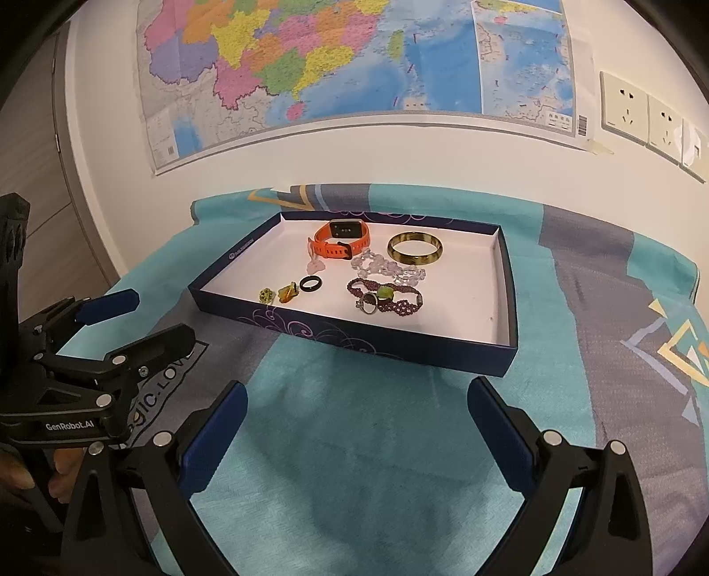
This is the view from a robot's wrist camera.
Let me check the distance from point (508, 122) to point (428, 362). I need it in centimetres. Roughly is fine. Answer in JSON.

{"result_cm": 32}

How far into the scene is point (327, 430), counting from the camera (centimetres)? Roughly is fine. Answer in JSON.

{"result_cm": 16}

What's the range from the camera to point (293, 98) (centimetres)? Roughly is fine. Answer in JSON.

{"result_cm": 33}

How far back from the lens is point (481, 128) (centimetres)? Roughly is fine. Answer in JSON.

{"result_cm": 27}

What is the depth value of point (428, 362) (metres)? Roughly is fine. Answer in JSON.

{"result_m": 0.18}

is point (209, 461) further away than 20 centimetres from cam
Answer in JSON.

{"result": false}

